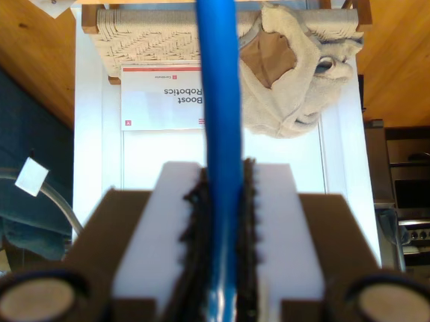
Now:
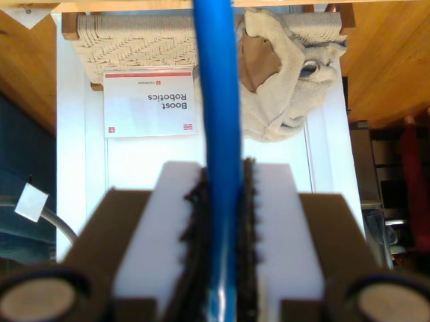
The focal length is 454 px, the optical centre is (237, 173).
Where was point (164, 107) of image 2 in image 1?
[180, 102]
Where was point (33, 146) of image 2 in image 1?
[50, 138]
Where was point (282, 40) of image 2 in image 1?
[298, 36]
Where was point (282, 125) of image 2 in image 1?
[296, 121]
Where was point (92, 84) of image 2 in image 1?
[110, 78]
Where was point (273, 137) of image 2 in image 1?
[287, 133]
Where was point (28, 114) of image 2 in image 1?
[46, 107]
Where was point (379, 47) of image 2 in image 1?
[396, 45]
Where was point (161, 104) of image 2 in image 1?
[177, 99]
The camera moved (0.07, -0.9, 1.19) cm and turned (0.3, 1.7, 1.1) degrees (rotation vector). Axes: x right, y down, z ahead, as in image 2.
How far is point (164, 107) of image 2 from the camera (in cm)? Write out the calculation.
Match in image 1: (180, 102)
Lens distortion: small
With the camera's turn undone = (180, 102) rotated by (-0.3, -1.7, -1.1) degrees = (165, 105)
Disparity in y = 105 - 107 = -2 px, too small to triangulate
Depth ~ 153.8 cm
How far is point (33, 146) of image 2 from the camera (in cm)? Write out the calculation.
Match in image 1: (50, 138)
Lens distortion: small
With the camera's turn undone = (50, 138) rotated by (-0.3, -1.7, -1.1) degrees = (33, 144)
Disparity in y = 144 - 146 = -2 px, too small to triangulate
Depth ~ 282.2 cm
